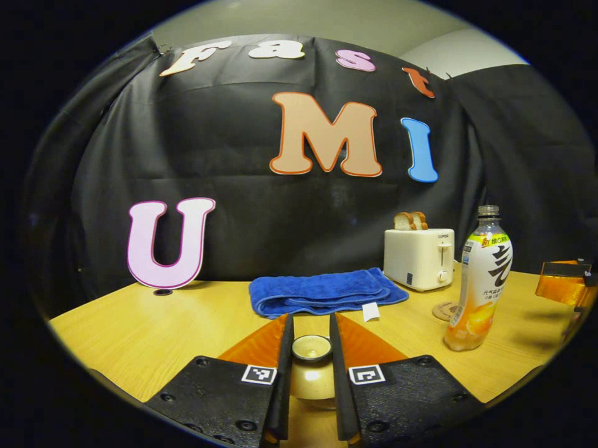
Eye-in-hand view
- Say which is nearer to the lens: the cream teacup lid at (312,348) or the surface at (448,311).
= cream teacup lid at (312,348)
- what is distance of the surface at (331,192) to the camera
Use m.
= 0.561
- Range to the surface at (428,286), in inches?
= 14.3
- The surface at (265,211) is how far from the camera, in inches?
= 21.7
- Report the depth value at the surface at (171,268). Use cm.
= 45.0
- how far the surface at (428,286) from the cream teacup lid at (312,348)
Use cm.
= 39.8
